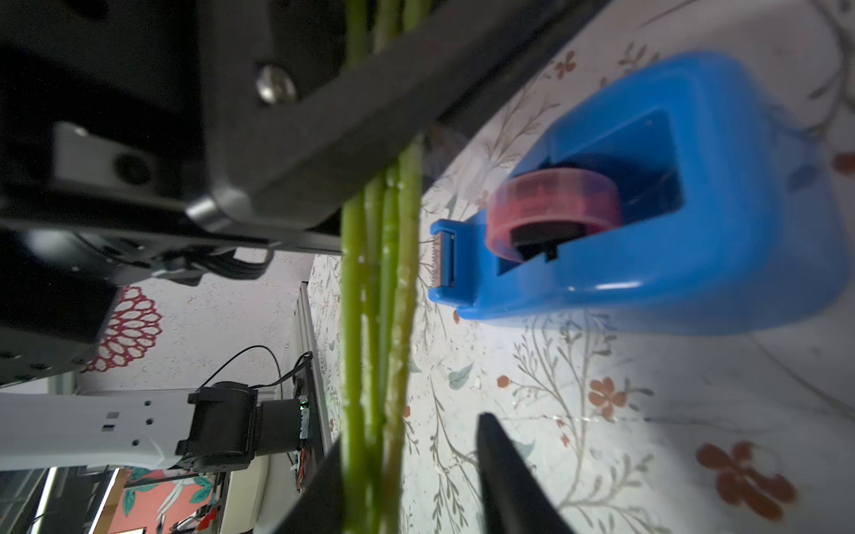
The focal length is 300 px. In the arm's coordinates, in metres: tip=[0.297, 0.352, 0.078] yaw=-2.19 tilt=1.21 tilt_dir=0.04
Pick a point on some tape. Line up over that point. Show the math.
Tape: at (551, 203)
Spot straight below the gripper: (551, 421)
Offset right in the picture ≈ 0.051 m
Offset up in the picture ≈ 0.055 m
Picture right, in the arm's axes = (cos(yaw), sin(yaw)) = (cos(-2.19), sin(-2.19)) = (-0.580, -0.814)
Picture up, in the arm's axes = (-sin(yaw), cos(yaw)) = (0.814, -0.580)
Move = offset right × picture right + offset up × picture up = 0.051 × (-0.580, -0.814) + 0.055 × (0.814, -0.580) = (0.015, -0.073) m
Target = tip + move = (0.297, 0.352) + (0.015, -0.073) = (0.312, 0.279) m
Length of the move = √(0.015² + (-0.073)²) = 0.075 m
Lined up before the move (within 0.02 m)? 0.075 ≥ 0.02, so no
